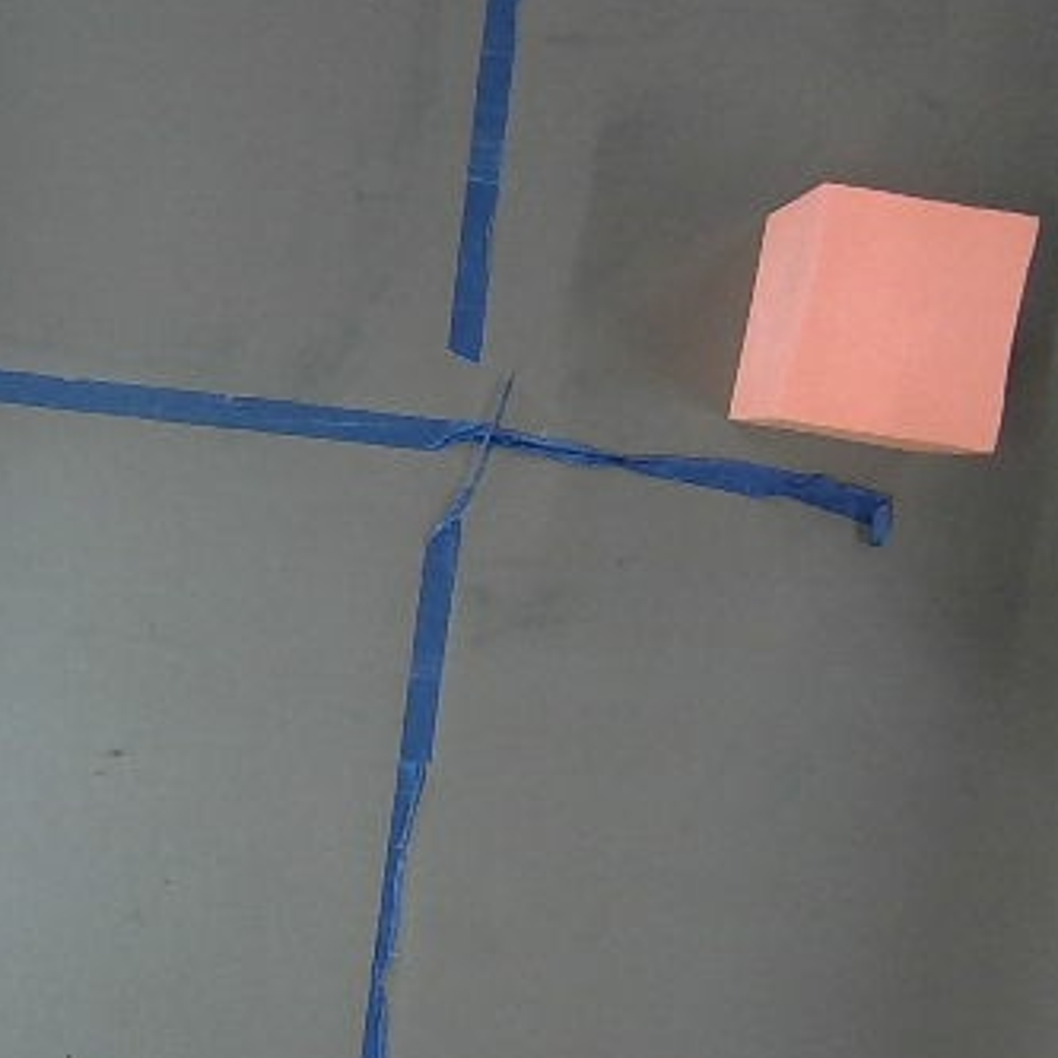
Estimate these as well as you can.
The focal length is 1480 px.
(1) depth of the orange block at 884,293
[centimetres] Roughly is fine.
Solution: ~39 centimetres
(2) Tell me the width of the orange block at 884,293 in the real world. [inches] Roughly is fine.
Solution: ~3 inches
